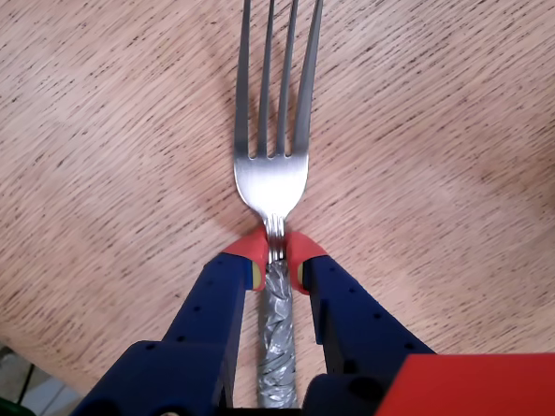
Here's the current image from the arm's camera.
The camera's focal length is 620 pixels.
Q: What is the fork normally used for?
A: It is used for picking up and eating food.
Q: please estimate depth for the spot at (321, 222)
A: It's about 18.6 cm away.
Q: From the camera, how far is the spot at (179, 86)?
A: Approximately 17.1 cm.
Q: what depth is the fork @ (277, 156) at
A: Roughly 17.5 cm.
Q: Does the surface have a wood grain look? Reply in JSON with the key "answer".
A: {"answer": "yes"}
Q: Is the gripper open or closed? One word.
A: Closed
